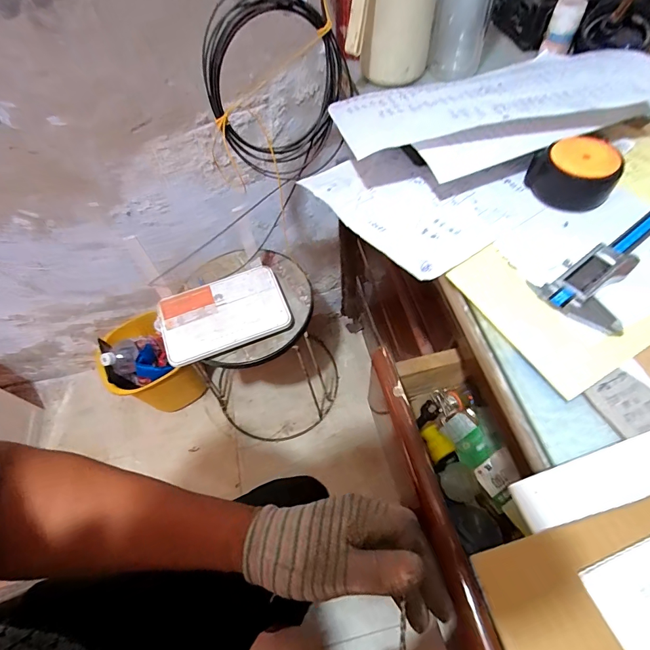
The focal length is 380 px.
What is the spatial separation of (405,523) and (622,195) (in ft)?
1.15

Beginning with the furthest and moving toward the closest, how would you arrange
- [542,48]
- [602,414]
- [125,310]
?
[125,310] → [542,48] → [602,414]

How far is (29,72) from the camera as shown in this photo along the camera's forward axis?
51.0 cm

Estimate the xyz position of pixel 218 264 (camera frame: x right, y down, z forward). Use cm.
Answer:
(-23.1, -13.0, 80.8)

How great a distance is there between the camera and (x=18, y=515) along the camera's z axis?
0.28 m

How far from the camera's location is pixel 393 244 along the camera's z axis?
0.34m

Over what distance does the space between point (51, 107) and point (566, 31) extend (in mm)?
711

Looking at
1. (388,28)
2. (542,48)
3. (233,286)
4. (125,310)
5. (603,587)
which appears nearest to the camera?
(603,587)

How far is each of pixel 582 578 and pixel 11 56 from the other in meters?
0.79

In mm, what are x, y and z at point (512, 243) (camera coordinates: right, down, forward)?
(165, -72, 330)

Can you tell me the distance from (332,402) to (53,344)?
2.477ft

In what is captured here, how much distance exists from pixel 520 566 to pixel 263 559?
17.6 cm

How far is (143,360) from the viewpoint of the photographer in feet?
2.94

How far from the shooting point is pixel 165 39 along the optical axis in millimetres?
537

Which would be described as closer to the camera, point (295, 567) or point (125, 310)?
point (295, 567)

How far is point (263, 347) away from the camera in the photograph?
70.3 centimetres

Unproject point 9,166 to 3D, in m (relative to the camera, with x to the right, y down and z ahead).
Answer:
(-0.513, -0.257, 0.609)

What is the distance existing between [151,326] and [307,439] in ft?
1.66

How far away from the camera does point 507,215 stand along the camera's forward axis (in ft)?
1.15

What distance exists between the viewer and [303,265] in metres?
0.96

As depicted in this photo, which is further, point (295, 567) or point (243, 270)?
point (243, 270)

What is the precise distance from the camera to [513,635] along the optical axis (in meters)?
0.19

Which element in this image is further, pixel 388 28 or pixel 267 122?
pixel 267 122
